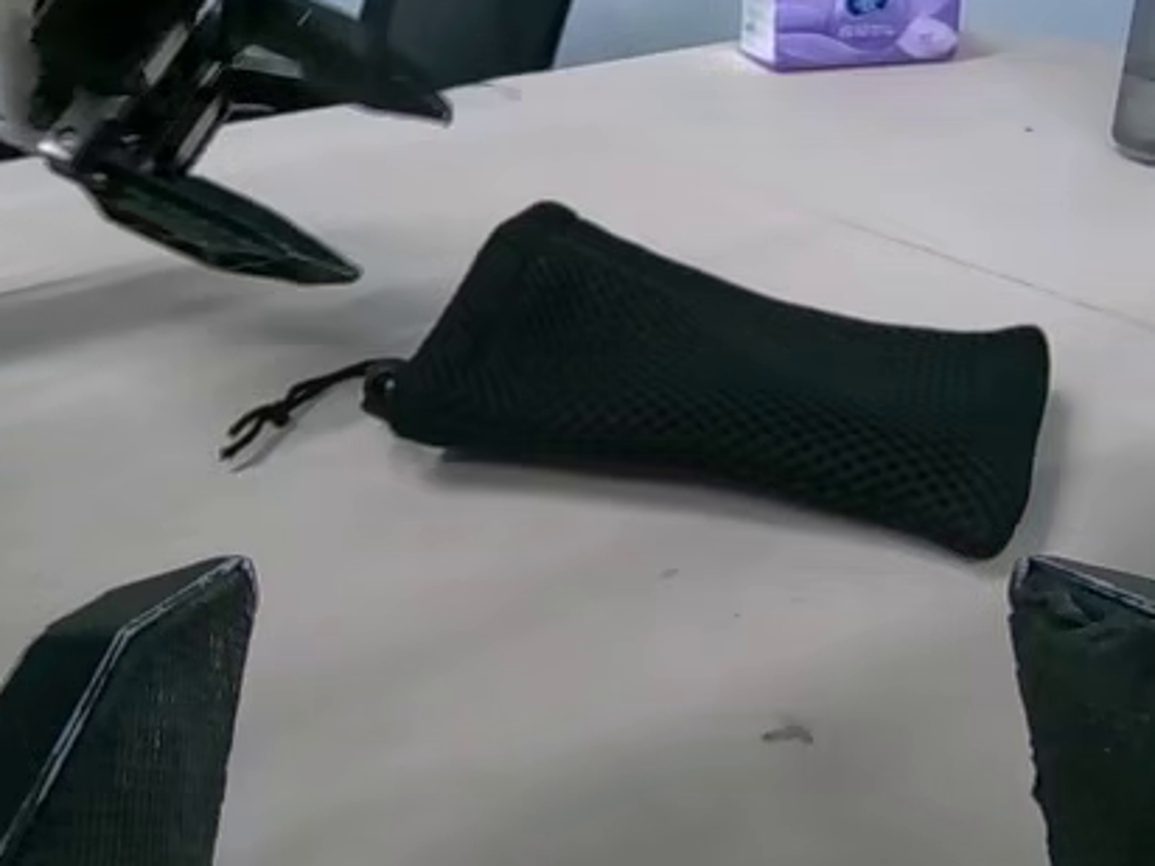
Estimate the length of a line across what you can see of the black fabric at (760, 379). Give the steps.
Real size ~ 14.4 cm
Edges: (443, 314), (1036, 436)
Size in the image = sqrt((1036 - 443)**2 + (436 - 314)**2) = 605 px
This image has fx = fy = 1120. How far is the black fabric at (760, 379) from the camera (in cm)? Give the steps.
Distance = focal length * real size / size in the image = 1120 * 14.4 / 605 = 26.7 cm
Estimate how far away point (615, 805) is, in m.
0.180
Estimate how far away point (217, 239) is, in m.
0.332
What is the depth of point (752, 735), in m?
0.192
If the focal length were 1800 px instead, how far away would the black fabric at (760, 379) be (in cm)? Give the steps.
Distance = focal length * real size / size in the image = 1800 * 14.4 / 605 = 42.8 cm
